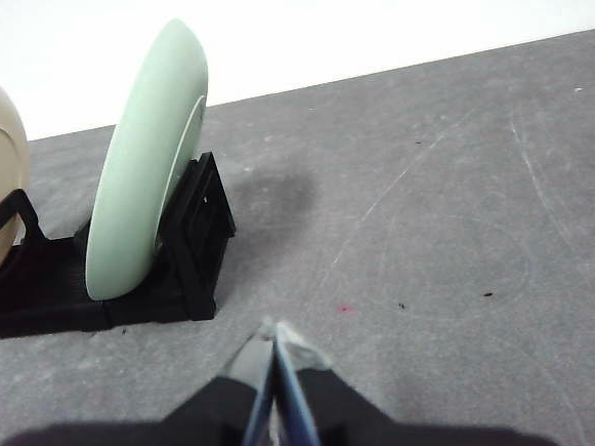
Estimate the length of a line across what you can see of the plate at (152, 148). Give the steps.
Real size ~ 17.7 cm
Edge pixels: (95, 300), (194, 36)
Size in pixels = sqrt((194 - 95)**2 + (300 - 36)**2) = 282 px
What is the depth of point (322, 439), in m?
0.072
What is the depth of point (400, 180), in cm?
43.0
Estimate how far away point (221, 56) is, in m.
0.723
